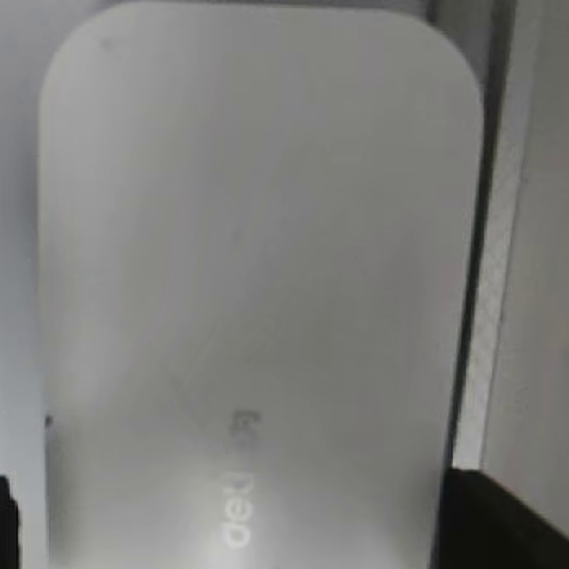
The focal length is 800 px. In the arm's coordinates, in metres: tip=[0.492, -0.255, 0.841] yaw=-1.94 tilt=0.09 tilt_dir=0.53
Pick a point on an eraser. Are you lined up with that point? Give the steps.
Eraser: pixel (254, 393)
Where the gripper would land: (226, 498)
Offset right in the image ≈ 0.004 m
Offset up in the image ≈ 0.018 m
Image right, in the arm's axes = (cos(yaw), sin(yaw)) = (cos(-1.94), sin(-1.94)) = (-0.361, -0.933)
Image up, in the arm's axes = (-sin(yaw), cos(yaw)) = (0.933, -0.361)
Move = offset right × image right + offset up × image up = 0.004 × (-0.361, -0.933) + 0.018 × (0.933, -0.361) = (0.015, -0.010) m
New position = tip + move = (0.492, -0.255) + (0.015, -0.010) = (0.507, -0.265) m
Length of the move = √(0.015² + (-0.010)²) = 0.018 m
Lined up (within 0.02 m)? 0.018 < 0.02, so yes
